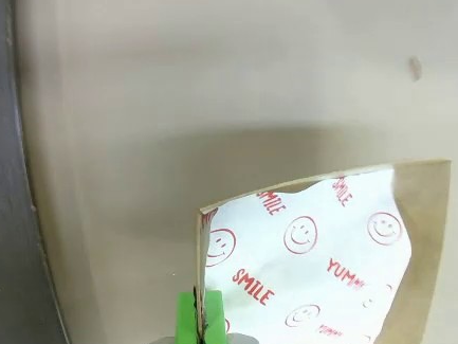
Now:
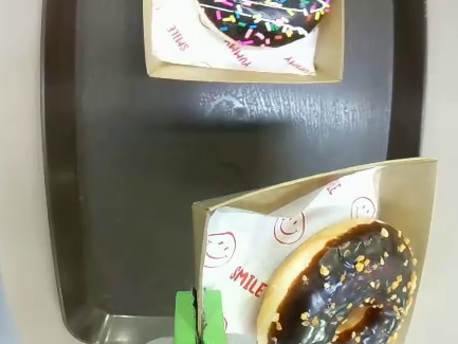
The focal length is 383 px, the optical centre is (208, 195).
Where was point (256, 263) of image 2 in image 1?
moved
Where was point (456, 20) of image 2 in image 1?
[117, 16]
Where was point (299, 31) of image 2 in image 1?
out of view
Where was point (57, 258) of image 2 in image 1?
out of view
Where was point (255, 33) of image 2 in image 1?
out of view
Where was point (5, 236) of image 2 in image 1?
out of view
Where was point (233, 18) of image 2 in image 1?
out of view
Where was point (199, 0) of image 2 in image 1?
out of view
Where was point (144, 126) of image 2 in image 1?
out of view
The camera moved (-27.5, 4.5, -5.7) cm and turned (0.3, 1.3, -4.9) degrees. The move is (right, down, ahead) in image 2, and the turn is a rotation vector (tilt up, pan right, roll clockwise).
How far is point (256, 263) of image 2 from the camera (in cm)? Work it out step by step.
Match in image 1: it moved, so can't triangulate
Estimated depth ≈ 15.2 cm
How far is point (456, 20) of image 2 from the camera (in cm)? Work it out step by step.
Match in image 1: (117, 16)
Lens distortion: too large to triangulate
Estimated depth ≈ 26.9 cm
